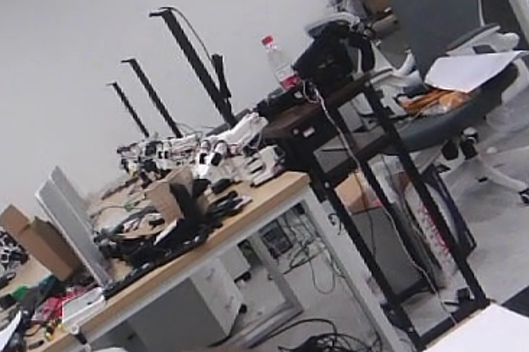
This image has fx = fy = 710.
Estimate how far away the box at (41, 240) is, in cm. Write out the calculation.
Physical size ~ 28.6 cm
Edges: (7, 207), (73, 272)
Size in the image = sqrt((73 - 7)**2 + (272 - 207)**2) = 93 px
Depth = focal length * physical size / size in the image = 710 * 28.6 / 93 = 218.3 cm
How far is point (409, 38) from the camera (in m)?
3.227
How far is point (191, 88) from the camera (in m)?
4.876
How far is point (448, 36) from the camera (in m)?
2.989
